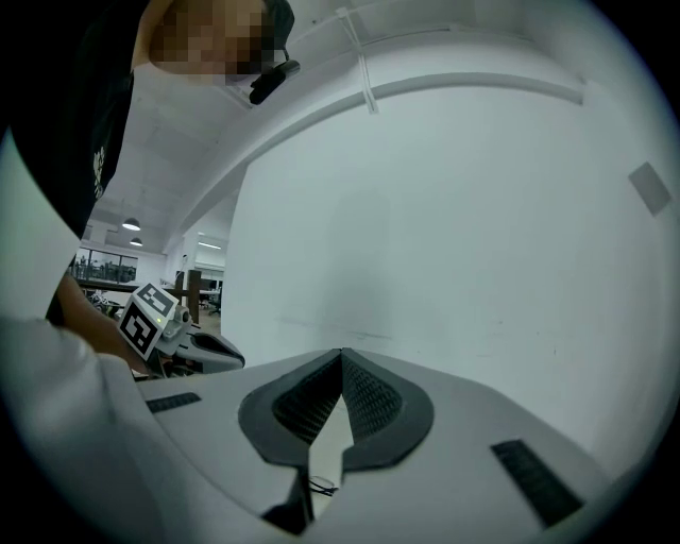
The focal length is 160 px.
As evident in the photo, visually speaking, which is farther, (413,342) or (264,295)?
(264,295)

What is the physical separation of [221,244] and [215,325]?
2.162 m

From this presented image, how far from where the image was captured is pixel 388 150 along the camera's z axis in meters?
0.508

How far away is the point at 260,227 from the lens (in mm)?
788

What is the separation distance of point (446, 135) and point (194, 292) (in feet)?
8.198

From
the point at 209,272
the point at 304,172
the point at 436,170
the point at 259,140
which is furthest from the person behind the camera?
the point at 209,272

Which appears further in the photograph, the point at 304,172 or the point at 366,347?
the point at 304,172

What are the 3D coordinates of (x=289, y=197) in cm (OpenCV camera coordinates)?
(-25.4, -34.8, 71.3)

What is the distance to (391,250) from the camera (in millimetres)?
461

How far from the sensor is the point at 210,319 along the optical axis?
363.4 cm

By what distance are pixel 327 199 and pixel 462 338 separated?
639mm

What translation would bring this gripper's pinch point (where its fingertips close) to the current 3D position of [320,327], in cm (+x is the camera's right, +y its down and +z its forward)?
(-7.0, 14.9, 42.9)

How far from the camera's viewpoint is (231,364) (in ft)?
0.626

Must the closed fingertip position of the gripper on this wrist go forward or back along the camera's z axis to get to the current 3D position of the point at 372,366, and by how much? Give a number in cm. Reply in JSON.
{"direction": "back", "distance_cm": 2.3}

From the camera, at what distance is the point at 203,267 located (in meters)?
3.561

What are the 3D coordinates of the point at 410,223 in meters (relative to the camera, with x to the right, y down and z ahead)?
(0.201, -0.135, 0.444)

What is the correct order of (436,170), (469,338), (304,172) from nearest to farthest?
(469,338) < (436,170) < (304,172)

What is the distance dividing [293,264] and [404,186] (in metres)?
0.494

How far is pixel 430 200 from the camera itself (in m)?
0.422

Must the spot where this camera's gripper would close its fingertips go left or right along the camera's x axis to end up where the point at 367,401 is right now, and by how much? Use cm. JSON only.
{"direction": "right", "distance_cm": 2.1}

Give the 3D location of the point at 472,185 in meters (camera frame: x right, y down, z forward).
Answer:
(0.384, -0.249, 0.367)

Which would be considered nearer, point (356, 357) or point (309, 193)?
point (356, 357)

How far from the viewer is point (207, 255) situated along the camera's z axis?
3.617m

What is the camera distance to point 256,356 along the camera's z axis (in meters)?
0.683

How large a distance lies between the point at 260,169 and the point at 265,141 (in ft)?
0.660

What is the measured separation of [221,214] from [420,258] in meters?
4.596

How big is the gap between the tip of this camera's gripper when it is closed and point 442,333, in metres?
0.388
